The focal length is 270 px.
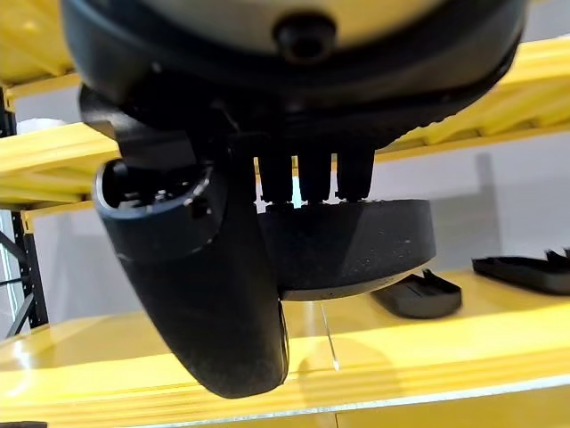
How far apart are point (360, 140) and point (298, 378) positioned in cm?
35.9

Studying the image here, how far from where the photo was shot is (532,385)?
331mm

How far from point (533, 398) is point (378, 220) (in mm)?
451

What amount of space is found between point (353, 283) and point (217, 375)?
4.6 centimetres

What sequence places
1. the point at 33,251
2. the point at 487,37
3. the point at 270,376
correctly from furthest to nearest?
the point at 33,251 > the point at 270,376 > the point at 487,37

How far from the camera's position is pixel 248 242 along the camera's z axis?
2.44 inches

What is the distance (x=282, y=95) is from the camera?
0.054 m

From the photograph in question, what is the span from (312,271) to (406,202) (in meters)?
0.042

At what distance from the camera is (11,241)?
739 millimetres

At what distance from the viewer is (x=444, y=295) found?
1.454 feet

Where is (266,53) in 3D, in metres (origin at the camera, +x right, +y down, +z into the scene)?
(-0.003, -0.030, 0.049)

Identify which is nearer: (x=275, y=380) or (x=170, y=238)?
(x=170, y=238)

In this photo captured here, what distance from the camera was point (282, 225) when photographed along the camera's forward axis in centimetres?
8.4

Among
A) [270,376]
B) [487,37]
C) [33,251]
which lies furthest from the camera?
[33,251]

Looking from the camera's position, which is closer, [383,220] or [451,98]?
[451,98]

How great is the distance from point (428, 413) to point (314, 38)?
17.84 inches

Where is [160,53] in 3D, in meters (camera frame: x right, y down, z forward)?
(-0.021, -0.028, 0.045)

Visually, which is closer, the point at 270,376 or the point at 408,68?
the point at 408,68

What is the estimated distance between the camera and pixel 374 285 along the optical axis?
3.51 inches

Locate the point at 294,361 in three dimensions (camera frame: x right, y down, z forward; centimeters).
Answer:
(1.3, 20.4, 39.0)

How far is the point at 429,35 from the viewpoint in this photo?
0.046 metres

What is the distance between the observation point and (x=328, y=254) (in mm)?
84

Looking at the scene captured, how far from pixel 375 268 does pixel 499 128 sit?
27.32 inches
